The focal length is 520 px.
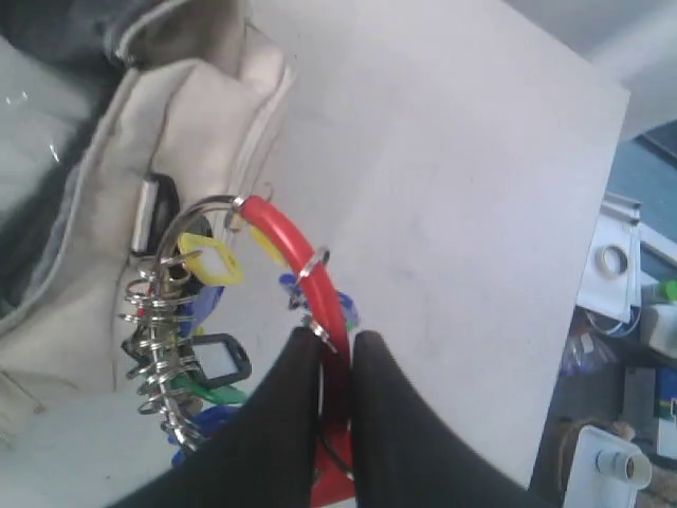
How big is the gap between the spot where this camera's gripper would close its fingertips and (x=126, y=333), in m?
0.194

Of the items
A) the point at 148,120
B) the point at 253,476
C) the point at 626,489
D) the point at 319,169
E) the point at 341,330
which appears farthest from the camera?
the point at 626,489

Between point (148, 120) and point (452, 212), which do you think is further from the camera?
point (452, 212)

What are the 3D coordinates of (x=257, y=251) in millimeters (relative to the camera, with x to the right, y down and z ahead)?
(-68, 16, 440)

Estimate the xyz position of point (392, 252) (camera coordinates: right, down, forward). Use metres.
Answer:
(0.051, 0.019, 0.480)

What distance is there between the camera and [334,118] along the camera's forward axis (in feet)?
1.601

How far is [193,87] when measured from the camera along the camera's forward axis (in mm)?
296

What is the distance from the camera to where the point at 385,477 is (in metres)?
0.067

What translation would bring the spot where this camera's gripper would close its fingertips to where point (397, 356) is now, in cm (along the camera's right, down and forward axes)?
(5.3, 7.8, 34.2)

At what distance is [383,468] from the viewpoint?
7.0 cm

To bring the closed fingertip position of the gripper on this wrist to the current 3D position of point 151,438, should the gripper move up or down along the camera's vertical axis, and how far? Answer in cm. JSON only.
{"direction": "down", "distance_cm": 11.8}

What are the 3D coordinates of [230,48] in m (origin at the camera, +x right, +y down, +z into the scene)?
(-0.070, -0.120, 0.341)

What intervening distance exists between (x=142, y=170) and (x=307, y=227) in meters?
0.188

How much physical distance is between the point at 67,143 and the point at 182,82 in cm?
10.5

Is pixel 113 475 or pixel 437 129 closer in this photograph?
pixel 113 475

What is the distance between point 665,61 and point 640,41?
0.133 ft

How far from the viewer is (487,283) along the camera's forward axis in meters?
0.507

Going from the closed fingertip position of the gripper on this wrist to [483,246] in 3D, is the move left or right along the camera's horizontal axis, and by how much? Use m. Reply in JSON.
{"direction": "right", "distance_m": 0.144}

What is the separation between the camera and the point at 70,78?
35.2 centimetres

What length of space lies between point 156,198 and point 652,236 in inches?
58.82

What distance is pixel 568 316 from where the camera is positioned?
0.530 m

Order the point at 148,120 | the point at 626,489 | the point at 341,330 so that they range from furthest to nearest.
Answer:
the point at 626,489
the point at 148,120
the point at 341,330

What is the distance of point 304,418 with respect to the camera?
8.3 centimetres

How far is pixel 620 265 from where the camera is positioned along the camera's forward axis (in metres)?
1.373

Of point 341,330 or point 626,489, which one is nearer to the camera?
point 341,330

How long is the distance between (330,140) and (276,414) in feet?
1.369
